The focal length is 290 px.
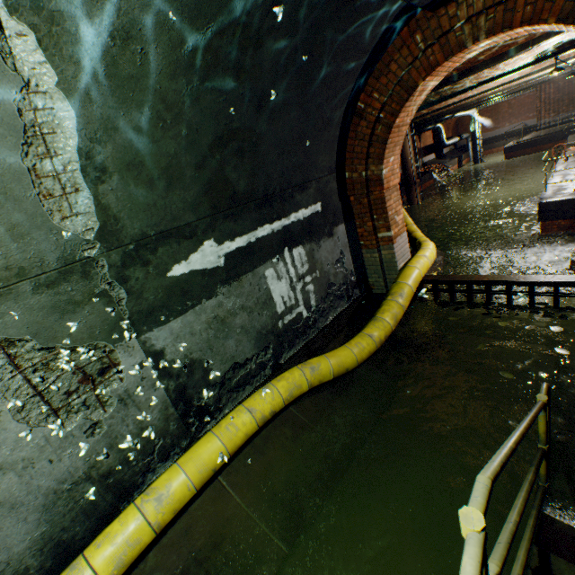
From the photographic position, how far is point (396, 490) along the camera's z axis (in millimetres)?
3086

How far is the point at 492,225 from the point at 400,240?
24.7 meters

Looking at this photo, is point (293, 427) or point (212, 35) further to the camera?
point (293, 427)

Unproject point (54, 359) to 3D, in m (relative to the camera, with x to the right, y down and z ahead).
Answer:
(-2.11, 0.65, 2.60)

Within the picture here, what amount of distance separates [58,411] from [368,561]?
3148mm

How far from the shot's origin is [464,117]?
39.4 metres

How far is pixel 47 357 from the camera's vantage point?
2562mm

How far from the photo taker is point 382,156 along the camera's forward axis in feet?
16.7

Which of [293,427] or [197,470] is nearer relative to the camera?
[197,470]

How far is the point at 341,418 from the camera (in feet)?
13.1

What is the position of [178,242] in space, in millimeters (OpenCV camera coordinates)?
(-1264, -526, 3330)

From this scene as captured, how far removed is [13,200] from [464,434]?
497cm

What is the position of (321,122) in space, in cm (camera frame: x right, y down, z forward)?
(51, -252, 439)

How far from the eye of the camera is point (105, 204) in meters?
2.66

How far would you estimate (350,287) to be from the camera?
5957 millimetres

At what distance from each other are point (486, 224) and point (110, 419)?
3060cm

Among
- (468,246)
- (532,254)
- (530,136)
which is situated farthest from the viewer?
(530,136)

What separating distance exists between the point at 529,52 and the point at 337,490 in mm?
13929

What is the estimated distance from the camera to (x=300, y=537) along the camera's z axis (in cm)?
290

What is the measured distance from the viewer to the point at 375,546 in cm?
270

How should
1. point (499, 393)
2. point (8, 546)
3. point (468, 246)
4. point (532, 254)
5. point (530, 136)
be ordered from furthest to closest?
point (530, 136)
point (468, 246)
point (532, 254)
point (499, 393)
point (8, 546)

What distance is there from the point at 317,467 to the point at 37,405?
2946mm

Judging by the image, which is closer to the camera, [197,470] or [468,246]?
[197,470]
